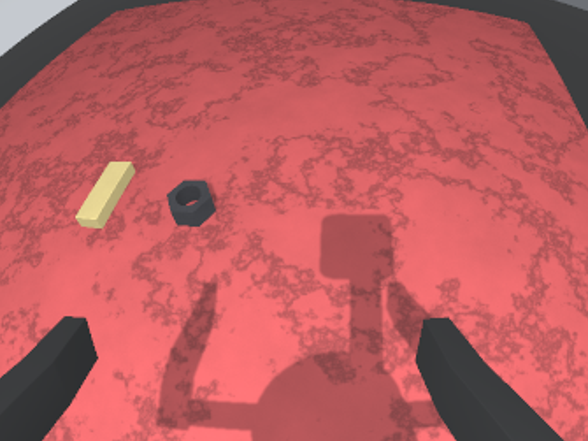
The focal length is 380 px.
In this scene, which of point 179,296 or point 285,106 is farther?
point 285,106

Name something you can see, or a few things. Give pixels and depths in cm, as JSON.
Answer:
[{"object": "nut", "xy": [186, 197], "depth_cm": 35.1}, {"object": "block", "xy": [106, 194], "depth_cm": 35.4}]

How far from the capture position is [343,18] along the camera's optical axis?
0.620 m

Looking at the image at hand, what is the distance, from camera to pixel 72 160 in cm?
42.5

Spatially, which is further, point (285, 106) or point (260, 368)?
point (285, 106)

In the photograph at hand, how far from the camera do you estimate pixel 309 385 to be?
241 millimetres

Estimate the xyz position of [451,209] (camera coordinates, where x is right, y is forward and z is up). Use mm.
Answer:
(142, 327, 11)

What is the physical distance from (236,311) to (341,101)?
286mm

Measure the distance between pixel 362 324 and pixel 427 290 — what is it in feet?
0.191

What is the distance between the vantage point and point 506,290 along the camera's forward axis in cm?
27.1

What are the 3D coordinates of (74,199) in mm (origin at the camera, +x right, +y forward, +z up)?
(-243, 379, 26)

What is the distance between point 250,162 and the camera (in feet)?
1.264

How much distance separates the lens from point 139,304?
290 mm

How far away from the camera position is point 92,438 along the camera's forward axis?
21.9cm

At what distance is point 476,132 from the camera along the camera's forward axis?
39.4 cm

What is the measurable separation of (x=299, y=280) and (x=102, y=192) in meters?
0.221

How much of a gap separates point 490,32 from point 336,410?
2.198 feet

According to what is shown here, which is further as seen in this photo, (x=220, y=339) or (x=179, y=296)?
(x=179, y=296)
